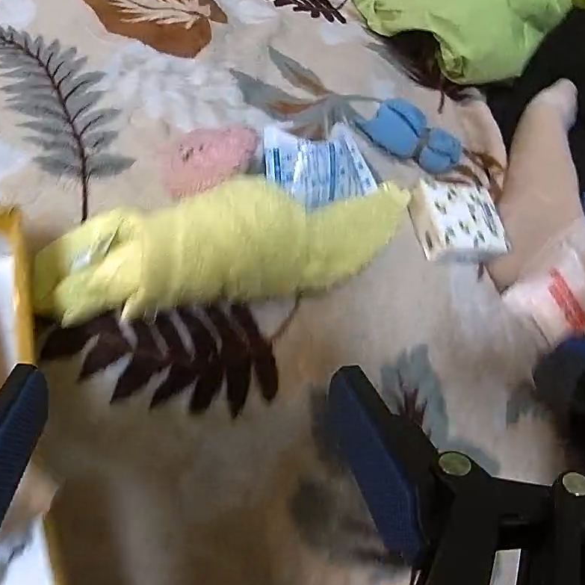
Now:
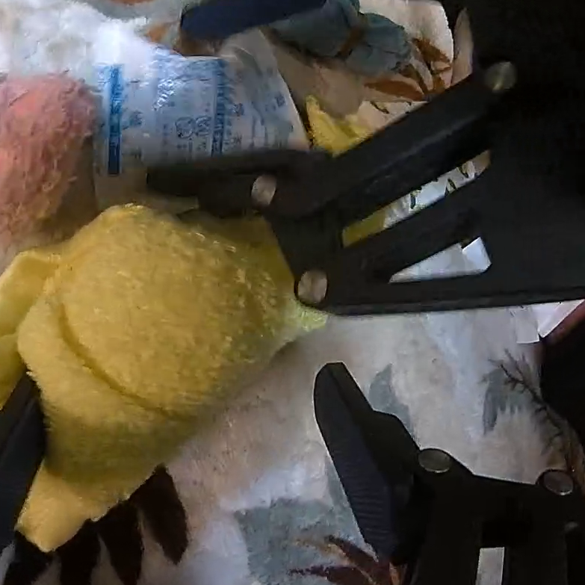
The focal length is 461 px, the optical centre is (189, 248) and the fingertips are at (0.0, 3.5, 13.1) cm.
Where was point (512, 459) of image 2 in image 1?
[533, 453]
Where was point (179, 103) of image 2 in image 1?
[312, 166]
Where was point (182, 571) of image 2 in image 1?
[270, 413]
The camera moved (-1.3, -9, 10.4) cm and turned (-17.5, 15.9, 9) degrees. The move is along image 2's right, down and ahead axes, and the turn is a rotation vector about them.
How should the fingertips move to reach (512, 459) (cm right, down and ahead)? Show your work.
In image 1: (533, 453)
Lens distortion: large, but it has little effect on this depth
Corrected for the turn = (533, 453) rotated by (17.5, -15.9, -9) degrees = (362, 248)
Shift in y = 248 - 459 = -211 px
Pixels from centre = 248 - 248 = 0 px
Depth = (focal length · move down - pixels from centre · move ahead) / shift = (461 · (-9) - 0 · 10.4) / (-211) = (-4149 - 0) / (-211) = -4149 / (-211) = 19.7 cm
Right of the camera ≈ 18.7 cm
Down from the camera ≈ 12.2 cm
From the fingertips = (right, down, depth) - fingertips = (18.7, 12.2, 19.7) - (0.0, 3.5, 13.1) = (18.7, 8.7, 6.6) cm
Between the fingers? no
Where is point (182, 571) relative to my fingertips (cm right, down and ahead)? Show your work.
In image 1: (270, 413)
Lens distortion: too large to triangulate
Depth ≈ 11.8 cm
Right of the camera ≈ -0.2 cm
Down from the camera ≈ 10.0 cm
From the fingertips = (right, down, depth) - fingertips = (-0.2, 10.0, 11.8) - (0.0, 3.5, 13.1) = (-0.2, 6.5, -1.3) cm
Between the fingers? no
